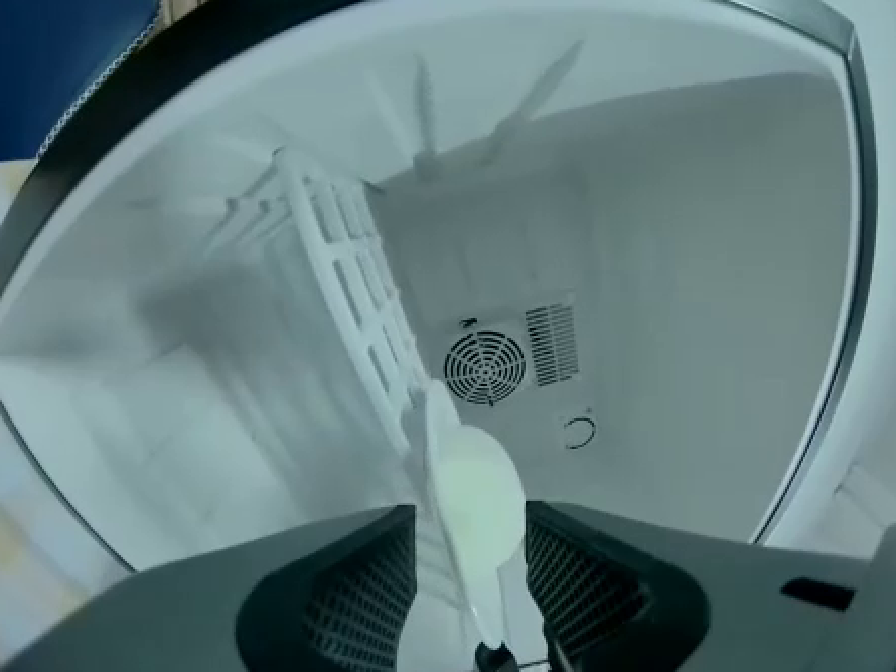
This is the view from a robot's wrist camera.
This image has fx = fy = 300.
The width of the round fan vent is 7.8 centimetres.
